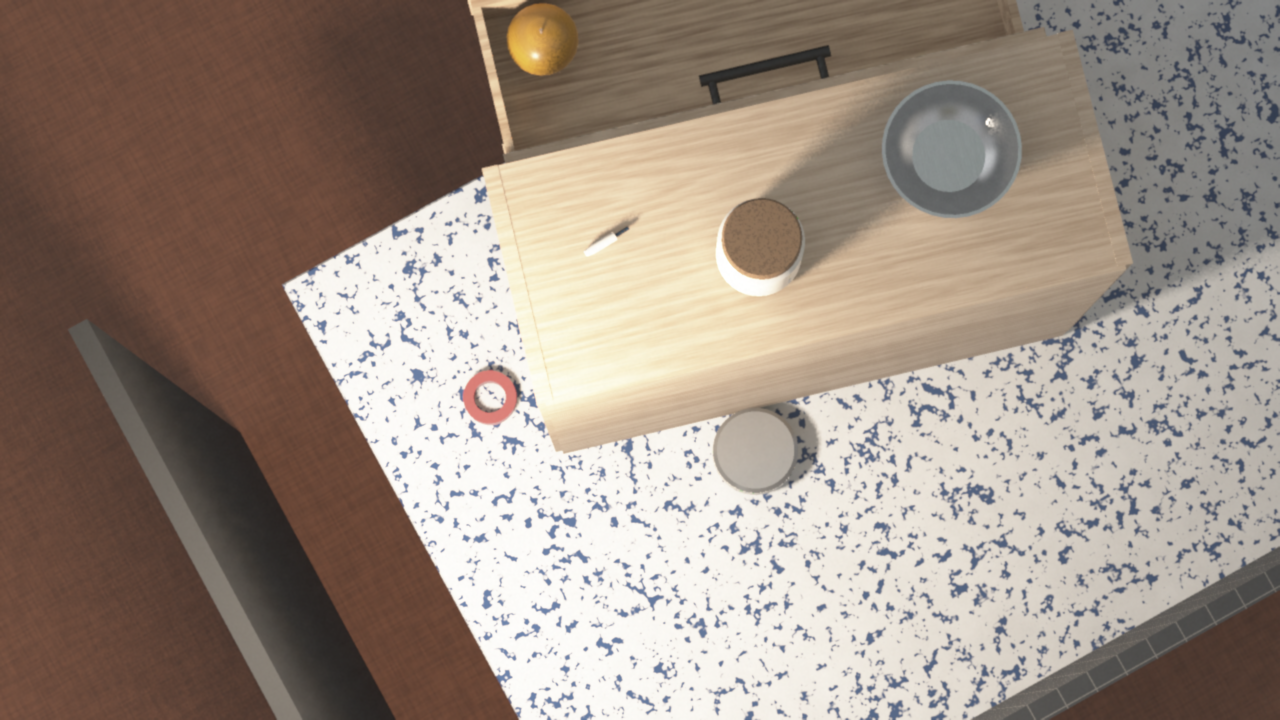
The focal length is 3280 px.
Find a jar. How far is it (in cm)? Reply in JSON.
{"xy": [760, 246], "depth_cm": 274.8}
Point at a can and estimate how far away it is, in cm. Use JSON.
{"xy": [755, 451], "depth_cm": 325.3}
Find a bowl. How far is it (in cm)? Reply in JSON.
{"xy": [951, 149], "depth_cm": 284.9}
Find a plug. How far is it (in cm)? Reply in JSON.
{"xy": [604, 242], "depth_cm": 283.9}
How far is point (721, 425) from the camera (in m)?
3.26
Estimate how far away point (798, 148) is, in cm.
285.5
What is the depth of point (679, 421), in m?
3.24
